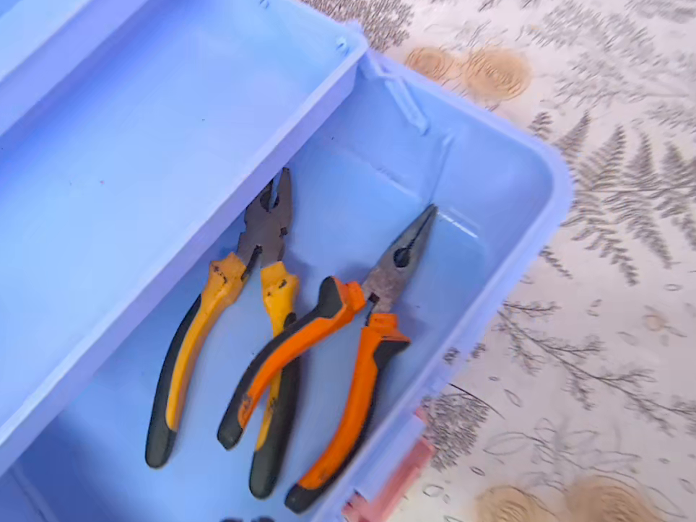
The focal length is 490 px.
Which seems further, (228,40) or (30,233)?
(228,40)

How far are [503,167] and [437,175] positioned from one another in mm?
36

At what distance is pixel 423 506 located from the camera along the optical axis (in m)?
0.23

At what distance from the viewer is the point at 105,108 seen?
220 millimetres

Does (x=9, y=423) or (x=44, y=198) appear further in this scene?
(x=44, y=198)

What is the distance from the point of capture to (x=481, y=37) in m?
0.35

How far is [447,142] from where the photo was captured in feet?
0.80

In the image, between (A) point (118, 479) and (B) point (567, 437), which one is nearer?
(A) point (118, 479)

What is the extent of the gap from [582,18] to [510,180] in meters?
0.17

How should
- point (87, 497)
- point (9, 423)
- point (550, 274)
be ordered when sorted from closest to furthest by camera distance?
point (9, 423), point (87, 497), point (550, 274)

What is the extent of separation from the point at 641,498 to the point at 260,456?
166 millimetres

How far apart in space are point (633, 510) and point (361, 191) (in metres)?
0.19

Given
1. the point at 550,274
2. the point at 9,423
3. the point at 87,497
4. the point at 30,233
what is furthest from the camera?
the point at 550,274

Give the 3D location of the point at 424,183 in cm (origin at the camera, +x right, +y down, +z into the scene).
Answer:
(3.8, -4.0, 28.1)

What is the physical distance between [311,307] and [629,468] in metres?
0.16

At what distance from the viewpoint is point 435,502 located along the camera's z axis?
23.3 cm

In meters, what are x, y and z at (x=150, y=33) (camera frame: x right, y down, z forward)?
(-0.104, -0.111, 0.239)

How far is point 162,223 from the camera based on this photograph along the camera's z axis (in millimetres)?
197

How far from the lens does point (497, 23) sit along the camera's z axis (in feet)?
1.15

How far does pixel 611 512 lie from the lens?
0.24m

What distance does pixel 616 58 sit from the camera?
339 millimetres

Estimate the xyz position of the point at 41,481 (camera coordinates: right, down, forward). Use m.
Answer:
(-0.156, 0.106, 0.219)

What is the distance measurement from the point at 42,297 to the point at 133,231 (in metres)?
0.05
